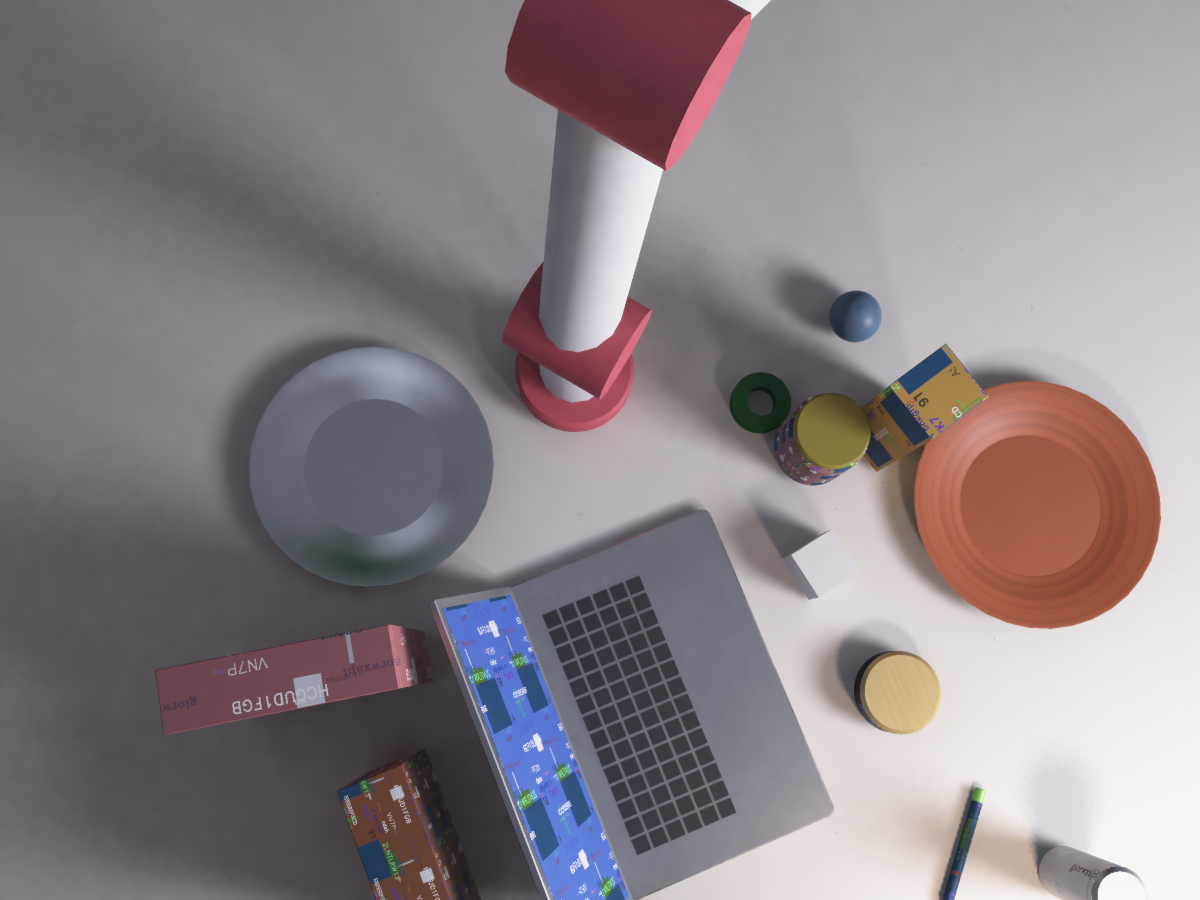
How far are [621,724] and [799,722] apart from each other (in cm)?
19.0

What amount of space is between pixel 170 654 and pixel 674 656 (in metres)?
0.529

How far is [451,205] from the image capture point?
136.0 centimetres

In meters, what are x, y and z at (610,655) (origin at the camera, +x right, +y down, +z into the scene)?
(0.011, 0.216, 1.268)

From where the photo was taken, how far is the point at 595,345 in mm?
1081

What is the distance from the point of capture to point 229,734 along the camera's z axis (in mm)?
1254

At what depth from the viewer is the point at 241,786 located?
1245mm

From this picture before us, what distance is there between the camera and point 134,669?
4.139 ft

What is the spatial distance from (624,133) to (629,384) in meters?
0.628

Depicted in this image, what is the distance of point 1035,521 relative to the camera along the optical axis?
4.320 ft

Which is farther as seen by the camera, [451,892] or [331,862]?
[331,862]

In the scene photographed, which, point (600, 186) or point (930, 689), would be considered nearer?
point (600, 186)

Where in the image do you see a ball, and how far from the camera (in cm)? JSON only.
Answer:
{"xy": [855, 316], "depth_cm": 129.6}

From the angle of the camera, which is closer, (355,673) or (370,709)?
(355,673)

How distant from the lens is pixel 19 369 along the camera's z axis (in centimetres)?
131.1

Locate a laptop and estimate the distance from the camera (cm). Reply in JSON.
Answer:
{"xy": [632, 715], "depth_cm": 125.9}

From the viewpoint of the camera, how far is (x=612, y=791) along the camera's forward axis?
1.244 metres

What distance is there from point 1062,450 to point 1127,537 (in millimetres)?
115

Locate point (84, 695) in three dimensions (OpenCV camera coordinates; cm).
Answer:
(-53.6, 25.5, 125.5)
